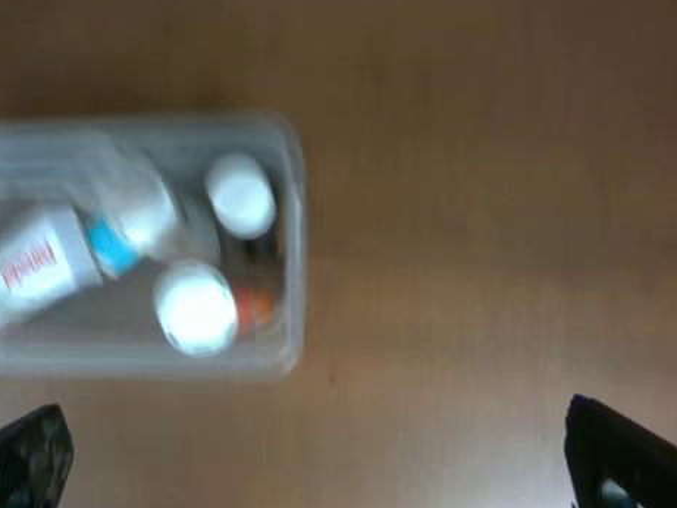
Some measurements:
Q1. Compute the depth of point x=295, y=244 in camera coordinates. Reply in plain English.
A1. In this image, the depth of point x=295, y=244 is roughly 33.3 centimeters.

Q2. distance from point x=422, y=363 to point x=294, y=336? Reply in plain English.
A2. The direct distance between point x=422, y=363 and point x=294, y=336 works out to 9.2 centimeters.

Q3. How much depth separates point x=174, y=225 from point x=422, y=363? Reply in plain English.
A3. How much farther point x=422, y=363 is than point x=174, y=225 from the camera: 8.9 centimeters.

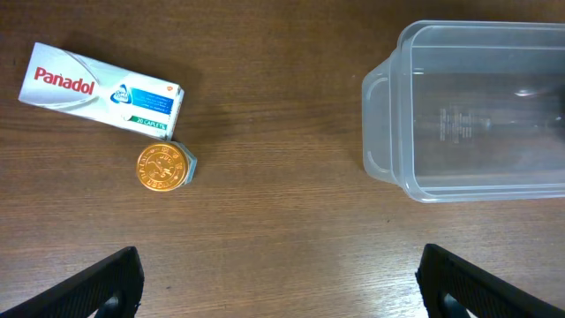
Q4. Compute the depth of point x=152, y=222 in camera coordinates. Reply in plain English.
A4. In this image, the depth of point x=152, y=222 is roughly 27.6 centimeters.

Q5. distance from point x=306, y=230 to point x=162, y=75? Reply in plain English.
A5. The direct distance between point x=306, y=230 and point x=162, y=75 works out to 21.0 centimeters.

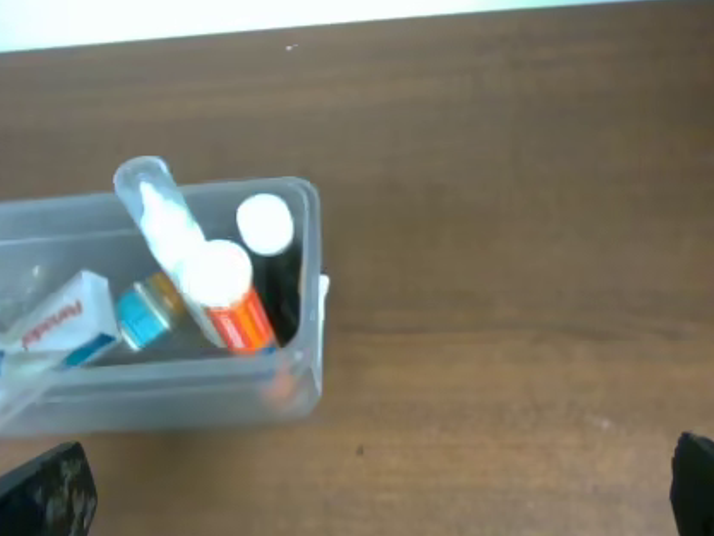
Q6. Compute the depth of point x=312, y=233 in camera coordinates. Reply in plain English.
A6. In this image, the depth of point x=312, y=233 is roughly 33.3 centimeters.

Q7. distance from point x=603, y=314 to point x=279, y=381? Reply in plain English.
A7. The direct distance between point x=603, y=314 and point x=279, y=381 works out to 23.4 centimeters.

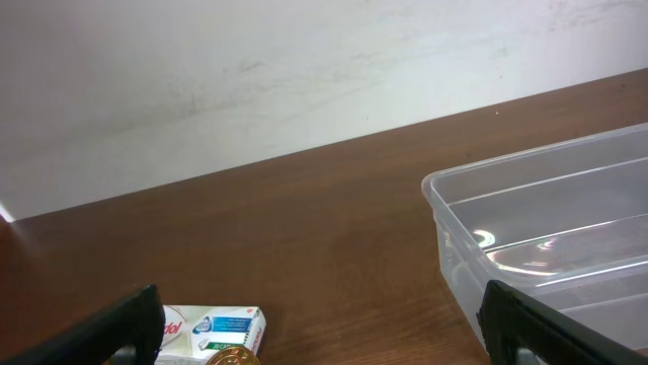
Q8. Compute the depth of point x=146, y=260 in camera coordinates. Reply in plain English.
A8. In this image, the depth of point x=146, y=260 is roughly 43.2 centimeters.

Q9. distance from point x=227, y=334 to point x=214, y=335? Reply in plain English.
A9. The direct distance between point x=227, y=334 and point x=214, y=335 works out to 1.2 centimeters.

